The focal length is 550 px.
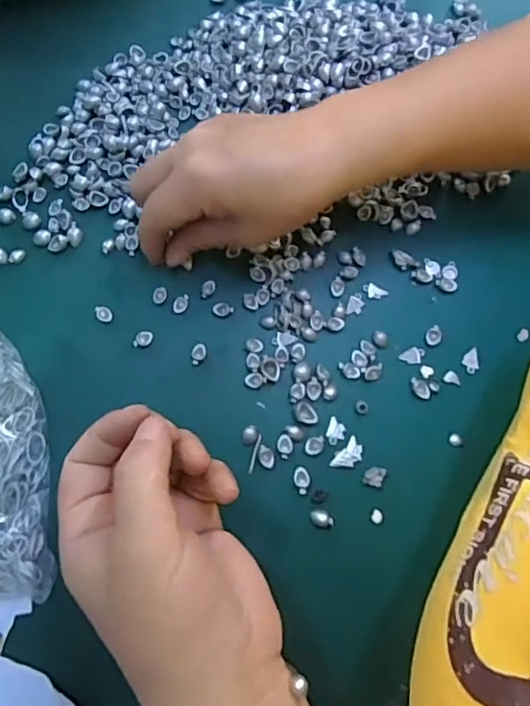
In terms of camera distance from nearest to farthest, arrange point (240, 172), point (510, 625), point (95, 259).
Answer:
point (510, 625), point (240, 172), point (95, 259)

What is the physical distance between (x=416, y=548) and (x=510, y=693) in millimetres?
129

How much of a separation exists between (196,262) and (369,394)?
0.121 metres

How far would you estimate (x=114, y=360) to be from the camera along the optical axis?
0.311 m

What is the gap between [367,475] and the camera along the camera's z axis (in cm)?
31.2

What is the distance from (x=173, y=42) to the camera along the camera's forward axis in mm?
355

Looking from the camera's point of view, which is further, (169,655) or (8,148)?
(8,148)

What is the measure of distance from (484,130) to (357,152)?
0.216 ft

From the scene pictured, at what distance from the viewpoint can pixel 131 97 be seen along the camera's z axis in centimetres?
34.2

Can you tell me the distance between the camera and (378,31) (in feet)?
1.129

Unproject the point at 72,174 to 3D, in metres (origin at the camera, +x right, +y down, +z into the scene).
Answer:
(-0.127, -0.119, 0.328)

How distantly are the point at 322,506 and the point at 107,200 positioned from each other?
212 millimetres

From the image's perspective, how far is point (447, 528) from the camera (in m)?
0.313

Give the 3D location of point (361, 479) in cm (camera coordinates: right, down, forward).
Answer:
(4.5, 5.6, 31.2)

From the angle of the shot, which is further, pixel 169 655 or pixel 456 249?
pixel 456 249

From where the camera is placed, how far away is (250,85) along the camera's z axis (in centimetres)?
34.2

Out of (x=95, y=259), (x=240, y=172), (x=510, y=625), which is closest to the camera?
(x=510, y=625)

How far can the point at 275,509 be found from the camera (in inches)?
12.05

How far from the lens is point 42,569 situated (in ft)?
0.933

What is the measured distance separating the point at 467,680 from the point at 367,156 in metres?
0.198

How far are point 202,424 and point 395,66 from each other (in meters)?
0.257

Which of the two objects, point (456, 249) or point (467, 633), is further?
point (456, 249)

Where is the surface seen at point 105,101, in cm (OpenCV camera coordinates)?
(-11.0, -17.4, 33.5)
